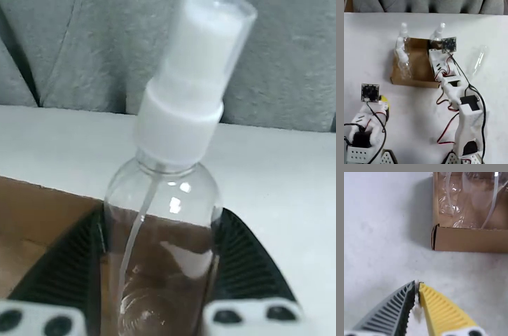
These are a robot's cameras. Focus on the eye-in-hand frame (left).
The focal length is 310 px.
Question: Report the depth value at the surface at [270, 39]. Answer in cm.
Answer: 29 centimeters.

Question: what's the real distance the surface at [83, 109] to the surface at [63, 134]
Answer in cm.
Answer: 5 centimeters.

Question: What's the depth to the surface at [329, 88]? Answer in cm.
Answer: 32 centimeters.

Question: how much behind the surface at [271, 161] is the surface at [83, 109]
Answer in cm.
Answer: 7 centimeters.

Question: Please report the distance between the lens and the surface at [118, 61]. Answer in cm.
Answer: 33 centimeters.

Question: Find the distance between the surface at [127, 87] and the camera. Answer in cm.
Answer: 35 centimeters.

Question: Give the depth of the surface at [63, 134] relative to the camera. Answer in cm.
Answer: 34 centimeters.

